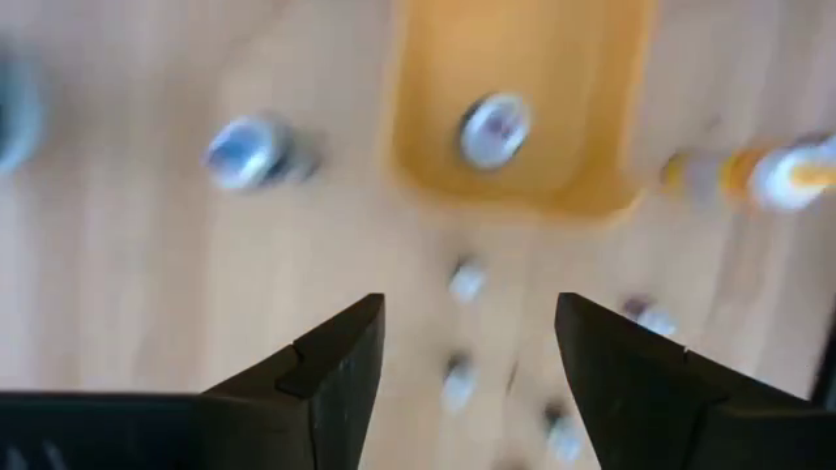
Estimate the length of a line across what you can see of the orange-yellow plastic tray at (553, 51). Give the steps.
True size ≈ 15.9 cm
Opposite edges: (398, 89), (633, 110)
Size in the image = √((633 − 398)² + (110 − 89)²) = 236 px
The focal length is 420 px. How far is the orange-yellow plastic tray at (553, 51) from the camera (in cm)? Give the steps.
Distance = focal length × true size / size in the image = 420 × 15.9 / 236 = 28.3 cm
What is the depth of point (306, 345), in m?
0.075
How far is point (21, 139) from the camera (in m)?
0.299
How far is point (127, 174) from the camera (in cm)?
30.4
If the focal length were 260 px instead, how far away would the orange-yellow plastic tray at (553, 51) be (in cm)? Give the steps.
Distance = focal length × true size / size in the image = 260 × 15.9 / 236 = 17.5 cm
